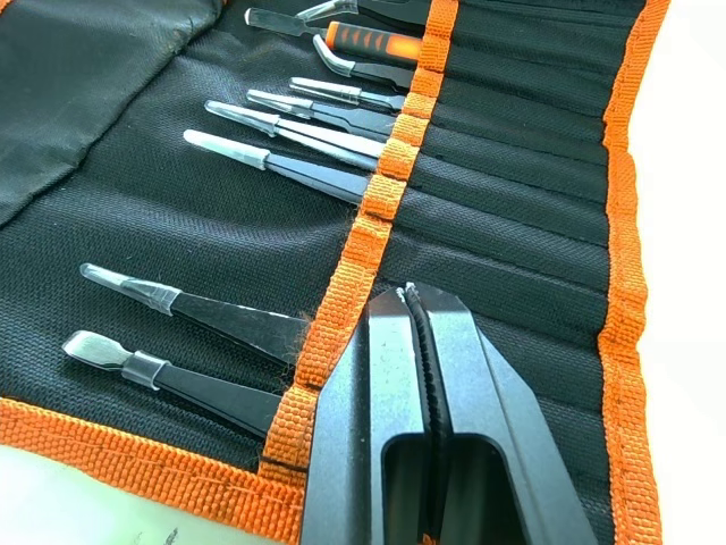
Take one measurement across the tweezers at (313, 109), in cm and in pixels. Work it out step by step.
True span ≈ 4.9 cm
Edge pixels: (247, 91), (391, 130)
Span in the image = √((391 − 247)² + (130 − 91)²) = 149 px
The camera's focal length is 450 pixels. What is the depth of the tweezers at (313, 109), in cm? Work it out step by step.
Depth = focal length × true span / span in the image = 450 × 4.9 / 149 = 14.8 cm
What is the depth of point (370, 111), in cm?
14.5
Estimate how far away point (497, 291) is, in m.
0.11
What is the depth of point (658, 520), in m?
0.09
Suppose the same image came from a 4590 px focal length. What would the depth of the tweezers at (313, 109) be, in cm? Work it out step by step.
Depth = focal length × true span / span in the image = 4590 × 4.9 / 149 = 150.9 cm
